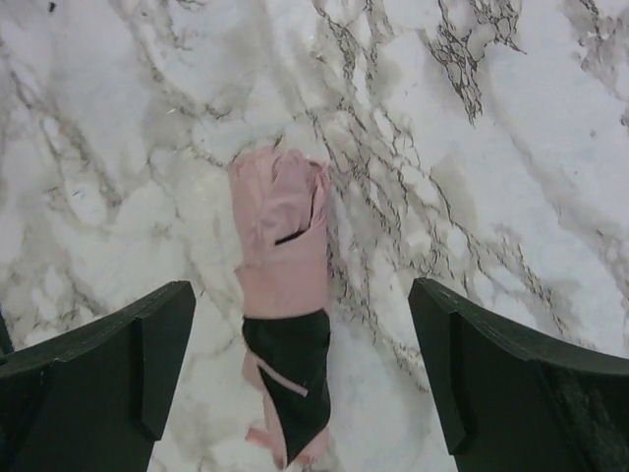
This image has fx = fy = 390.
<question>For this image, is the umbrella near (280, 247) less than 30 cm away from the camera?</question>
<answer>Yes</answer>
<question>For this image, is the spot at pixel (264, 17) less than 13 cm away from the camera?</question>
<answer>No</answer>
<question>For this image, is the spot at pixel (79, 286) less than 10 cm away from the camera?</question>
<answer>No</answer>
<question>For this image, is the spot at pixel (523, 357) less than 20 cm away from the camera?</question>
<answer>Yes</answer>
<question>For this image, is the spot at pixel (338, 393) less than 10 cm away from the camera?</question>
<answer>No</answer>
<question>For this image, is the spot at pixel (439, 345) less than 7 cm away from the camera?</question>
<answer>No</answer>
